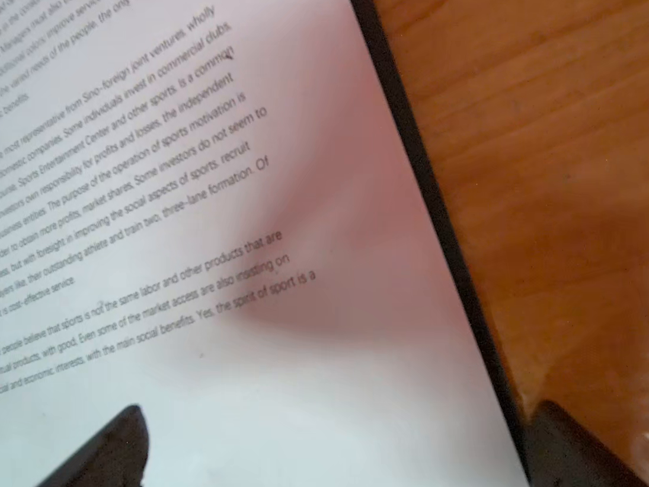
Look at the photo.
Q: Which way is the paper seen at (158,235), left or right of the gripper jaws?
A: left
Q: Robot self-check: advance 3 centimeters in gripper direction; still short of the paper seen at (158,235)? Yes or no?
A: yes
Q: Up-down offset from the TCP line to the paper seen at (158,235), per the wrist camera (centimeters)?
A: up by 2.0 centimeters
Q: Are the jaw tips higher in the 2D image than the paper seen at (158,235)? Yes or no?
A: no
